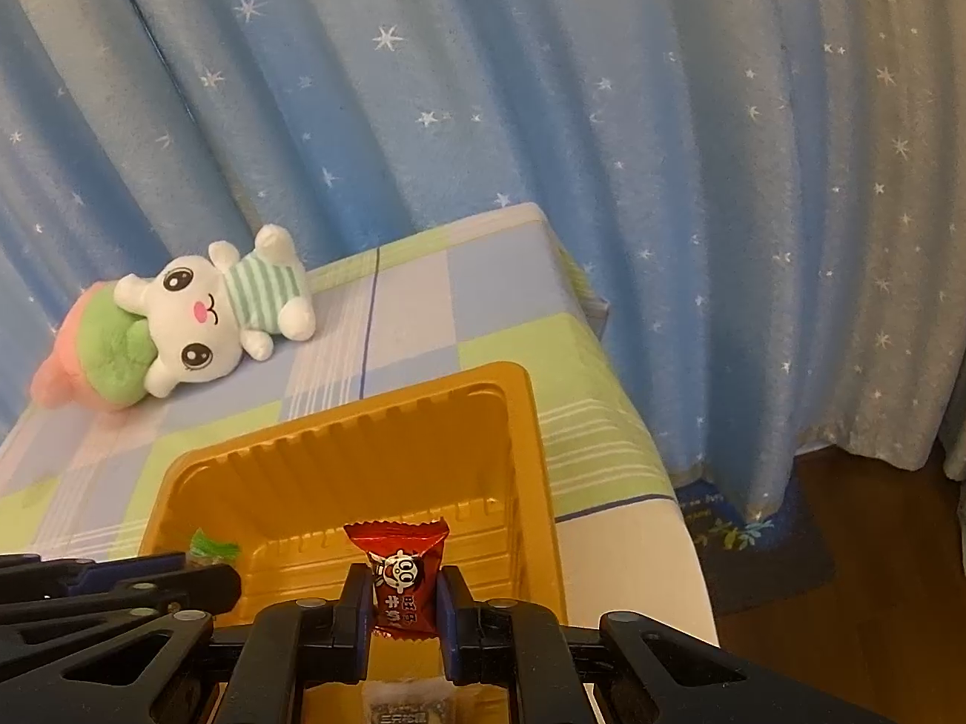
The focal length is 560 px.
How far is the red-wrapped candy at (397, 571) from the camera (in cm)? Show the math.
Physical size ≈ 3.1 cm
Edge pixels: (396, 523), (399, 640)
Size in the image = sqrt((399 - 396)^2 + (640 - 523)^2) = 117 px
Depth = focal length * physical size / size in the image = 560 * 3.1 / 117 = 14.8 cm
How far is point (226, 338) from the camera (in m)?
0.488
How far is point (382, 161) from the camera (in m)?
0.606
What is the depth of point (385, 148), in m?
0.571
